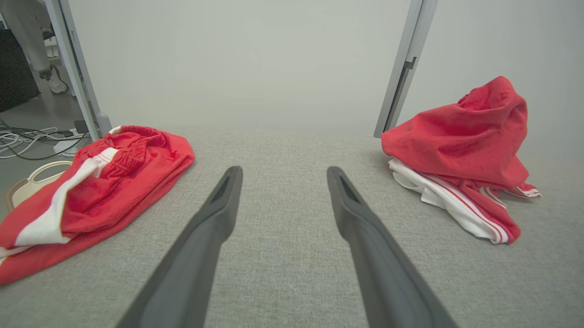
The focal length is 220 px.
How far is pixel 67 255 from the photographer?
0.188 m

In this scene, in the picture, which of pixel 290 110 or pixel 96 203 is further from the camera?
pixel 290 110

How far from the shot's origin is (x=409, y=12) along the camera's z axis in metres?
0.581

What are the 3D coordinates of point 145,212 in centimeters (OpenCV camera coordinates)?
(-15.6, 5.8, 23.8)

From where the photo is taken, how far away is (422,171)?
0.278 m

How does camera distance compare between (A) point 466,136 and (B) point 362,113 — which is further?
(B) point 362,113

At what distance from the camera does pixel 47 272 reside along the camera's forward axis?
0.179 m

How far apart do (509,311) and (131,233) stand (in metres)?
0.345

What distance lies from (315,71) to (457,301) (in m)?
0.628

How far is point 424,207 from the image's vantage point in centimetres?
26.6

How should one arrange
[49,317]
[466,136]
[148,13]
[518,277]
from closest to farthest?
1. [49,317]
2. [518,277]
3. [466,136]
4. [148,13]

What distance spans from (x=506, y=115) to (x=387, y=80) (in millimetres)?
497

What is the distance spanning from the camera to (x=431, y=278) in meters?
0.195

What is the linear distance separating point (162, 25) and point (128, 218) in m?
0.640

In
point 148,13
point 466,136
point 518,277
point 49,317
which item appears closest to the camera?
point 49,317

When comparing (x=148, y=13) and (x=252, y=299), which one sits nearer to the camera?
(x=252, y=299)

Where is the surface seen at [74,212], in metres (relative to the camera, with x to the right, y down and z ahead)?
(-0.198, 0.049, 0.198)

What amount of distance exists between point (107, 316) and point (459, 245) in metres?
0.315

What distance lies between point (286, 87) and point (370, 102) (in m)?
0.270

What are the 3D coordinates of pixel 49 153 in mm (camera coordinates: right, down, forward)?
(-1094, -28, 970)

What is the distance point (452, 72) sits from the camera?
64.7 cm

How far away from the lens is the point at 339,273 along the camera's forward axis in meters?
0.195

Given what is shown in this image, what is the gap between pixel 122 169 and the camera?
0.807ft
